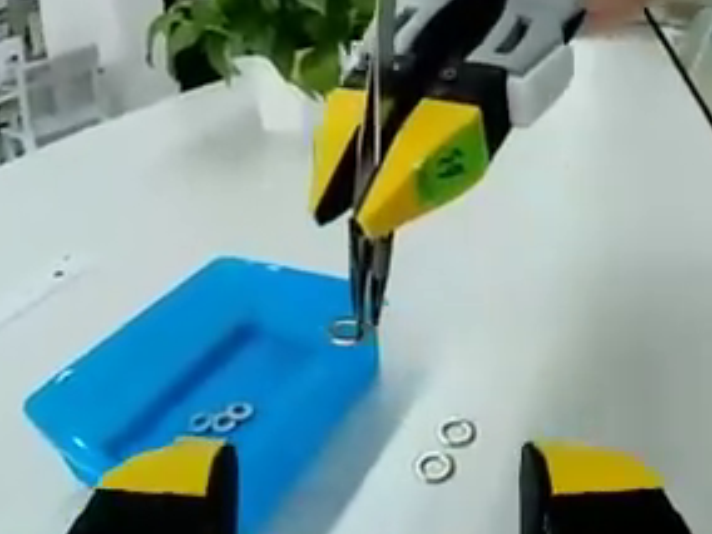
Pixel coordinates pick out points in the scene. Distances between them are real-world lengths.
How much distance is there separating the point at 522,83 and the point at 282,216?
376 mm

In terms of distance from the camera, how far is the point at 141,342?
0.280m

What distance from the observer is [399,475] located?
23.6cm

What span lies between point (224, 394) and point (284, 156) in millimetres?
443

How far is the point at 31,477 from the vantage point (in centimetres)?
23.6

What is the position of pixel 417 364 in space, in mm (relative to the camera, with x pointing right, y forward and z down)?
(36, 305, 58)

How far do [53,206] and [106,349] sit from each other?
448 mm

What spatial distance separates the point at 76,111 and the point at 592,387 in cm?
268.8

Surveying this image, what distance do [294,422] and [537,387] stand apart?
13.5cm

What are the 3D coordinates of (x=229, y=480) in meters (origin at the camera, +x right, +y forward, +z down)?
(-0.026, 0.101, 0.044)

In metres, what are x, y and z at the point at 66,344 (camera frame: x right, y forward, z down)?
(-0.212, 0.346, 0.062)

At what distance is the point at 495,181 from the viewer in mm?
536

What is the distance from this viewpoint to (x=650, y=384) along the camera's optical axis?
0.847ft

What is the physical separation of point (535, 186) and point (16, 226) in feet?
2.002

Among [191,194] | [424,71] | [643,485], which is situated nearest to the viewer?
[643,485]

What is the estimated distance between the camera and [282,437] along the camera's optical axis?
219 mm

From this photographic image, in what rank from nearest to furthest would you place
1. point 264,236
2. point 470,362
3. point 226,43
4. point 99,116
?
point 470,362 → point 264,236 → point 226,43 → point 99,116

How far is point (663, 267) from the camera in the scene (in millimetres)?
355

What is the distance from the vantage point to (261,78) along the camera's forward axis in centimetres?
73.9

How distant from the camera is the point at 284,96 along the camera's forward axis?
74.2cm

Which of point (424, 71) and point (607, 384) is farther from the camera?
point (607, 384)

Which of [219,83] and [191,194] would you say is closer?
[191,194]

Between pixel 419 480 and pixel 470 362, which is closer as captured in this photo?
pixel 419 480
